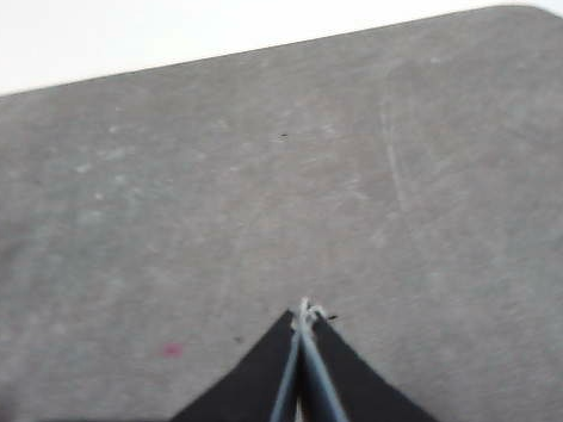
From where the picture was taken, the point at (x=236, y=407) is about 8.3 centimetres away.
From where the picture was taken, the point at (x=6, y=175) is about 52.2 centimetres away.
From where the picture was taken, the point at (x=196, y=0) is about 70.1 centimetres away.
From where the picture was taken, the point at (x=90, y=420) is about 26.9 centimetres away.
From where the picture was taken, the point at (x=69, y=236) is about 41.5 centimetres away.
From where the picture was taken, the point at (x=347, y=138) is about 48.1 centimetres away.
